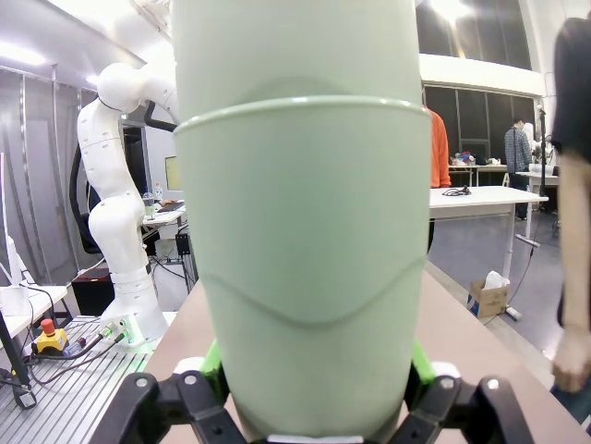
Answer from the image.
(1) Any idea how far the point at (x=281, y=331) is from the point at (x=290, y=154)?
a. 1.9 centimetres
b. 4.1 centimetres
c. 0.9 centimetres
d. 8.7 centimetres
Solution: b
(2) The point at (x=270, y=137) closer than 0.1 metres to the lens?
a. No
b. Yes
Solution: b
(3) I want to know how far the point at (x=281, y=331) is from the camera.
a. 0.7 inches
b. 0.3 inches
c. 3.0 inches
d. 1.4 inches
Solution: c
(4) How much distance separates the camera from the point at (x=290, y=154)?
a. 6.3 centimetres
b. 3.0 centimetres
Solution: a
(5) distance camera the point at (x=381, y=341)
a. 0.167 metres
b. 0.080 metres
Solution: b
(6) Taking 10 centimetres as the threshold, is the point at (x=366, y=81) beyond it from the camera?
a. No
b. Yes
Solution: a
